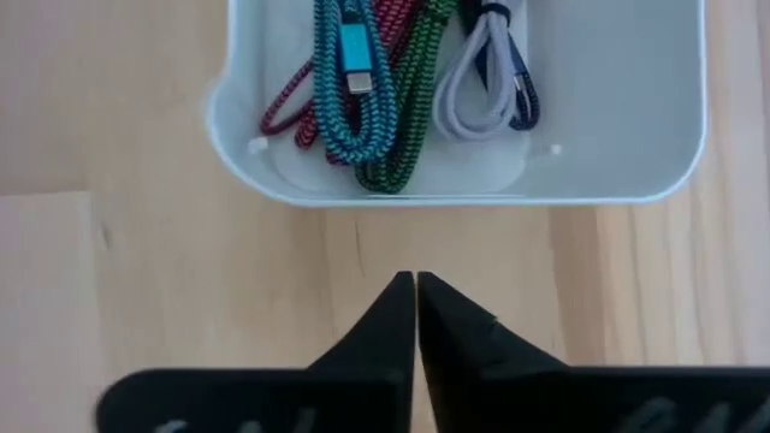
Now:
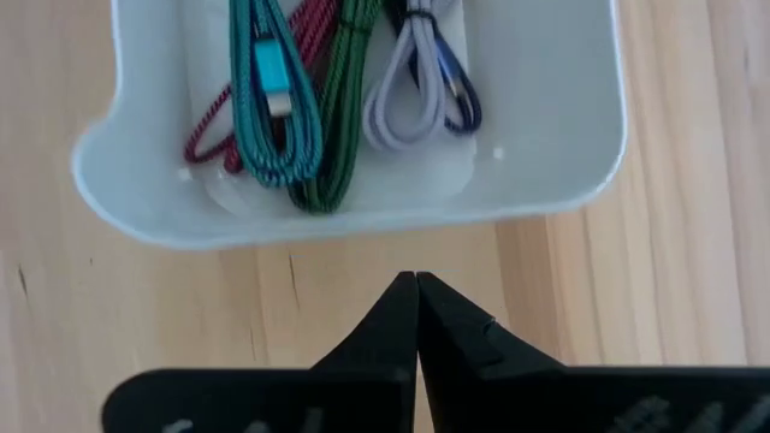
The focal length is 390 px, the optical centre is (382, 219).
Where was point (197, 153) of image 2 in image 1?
[272, 125]
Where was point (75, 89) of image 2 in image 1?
[162, 61]
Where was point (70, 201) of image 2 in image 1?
[156, 167]
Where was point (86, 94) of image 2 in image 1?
[171, 66]
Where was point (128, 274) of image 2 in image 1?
[208, 239]
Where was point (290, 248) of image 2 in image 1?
[358, 218]
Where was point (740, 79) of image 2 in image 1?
out of view
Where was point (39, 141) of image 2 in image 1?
[129, 110]
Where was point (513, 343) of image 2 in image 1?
on the gripper
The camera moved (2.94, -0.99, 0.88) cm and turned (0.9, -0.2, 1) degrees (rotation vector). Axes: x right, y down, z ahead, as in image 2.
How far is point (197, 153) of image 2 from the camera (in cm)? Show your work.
In image 1: (272, 125)
Lens distortion: small
With the camera's turn undone = (272, 125) rotated by (-0.9, 0.2, -1) degrees = (272, 133)
Parallax in x = 272 − 197 = 75 px
Pixels from centre = 272 − 382 = -110 px
Depth = (focal length × move right − pixels from centre × move ahead) ÷ parallax = (390 × 2.94 − (-110) × 0.88) ÷ 75 = (1146.6 − (-96.8)) ÷ 75 = 1243.4 ÷ 75 = 16.6 cm
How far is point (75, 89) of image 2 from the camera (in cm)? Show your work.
In image 1: (162, 61)
Lens distortion: small
With the camera's turn undone = (162, 61) rotated by (-0.9, 0.2, -1) degrees = (162, 72)
Parallax in x = 162 − 75 = 87 px
Pixels from centre = 162 − 382 = -220 px
Depth = (focal length × move right − pixels from centre × move ahead) ÷ parallax = (390 × 2.94 − (-220) × 0.88) ÷ 87 = (1146.6 − (-193.6)) ÷ 87 = 1340.2 ÷ 87 = 15.4 cm
